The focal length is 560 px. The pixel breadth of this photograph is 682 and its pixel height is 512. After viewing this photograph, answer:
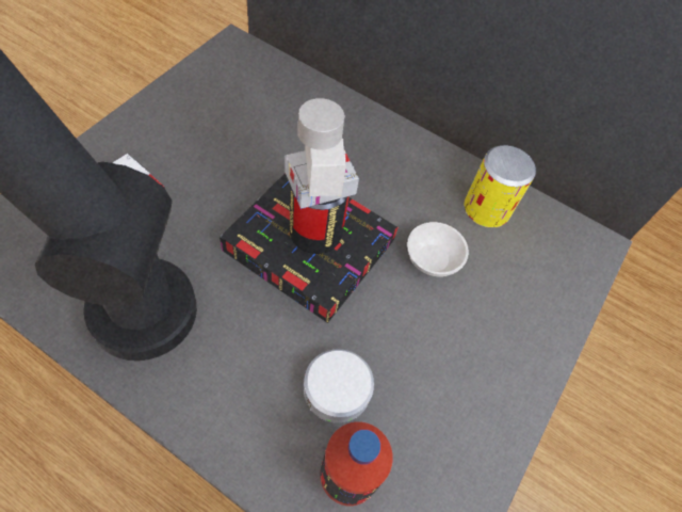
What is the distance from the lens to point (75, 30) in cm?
225.9

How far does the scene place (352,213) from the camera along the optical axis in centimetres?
80.9

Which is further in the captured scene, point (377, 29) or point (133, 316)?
point (377, 29)

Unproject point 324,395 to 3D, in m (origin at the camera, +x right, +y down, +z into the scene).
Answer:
(-0.020, 0.166, 0.668)

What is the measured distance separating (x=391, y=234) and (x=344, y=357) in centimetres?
19.9

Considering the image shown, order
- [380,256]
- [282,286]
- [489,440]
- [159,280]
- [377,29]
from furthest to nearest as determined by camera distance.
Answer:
[377,29], [380,256], [282,286], [489,440], [159,280]

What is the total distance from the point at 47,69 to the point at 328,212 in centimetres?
192.9

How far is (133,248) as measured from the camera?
54.4 cm

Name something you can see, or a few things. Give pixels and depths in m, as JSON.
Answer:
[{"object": "bowl", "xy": [437, 249], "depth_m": 0.831}, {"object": "bottle", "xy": [355, 463], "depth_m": 0.544}, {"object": "can", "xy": [338, 385], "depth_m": 0.676}]

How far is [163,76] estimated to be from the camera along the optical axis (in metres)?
0.971

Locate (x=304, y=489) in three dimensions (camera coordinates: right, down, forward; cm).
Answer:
(-4.2, 26.7, 64.5)

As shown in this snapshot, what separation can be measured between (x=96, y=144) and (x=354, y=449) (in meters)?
0.636

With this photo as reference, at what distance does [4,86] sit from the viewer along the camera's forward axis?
16.19 inches

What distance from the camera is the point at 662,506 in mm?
1502

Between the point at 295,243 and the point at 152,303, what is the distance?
0.204m

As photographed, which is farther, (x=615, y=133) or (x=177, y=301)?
(x=615, y=133)

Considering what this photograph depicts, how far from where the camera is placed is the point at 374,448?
1.756 ft

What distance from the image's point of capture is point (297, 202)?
2.242ft
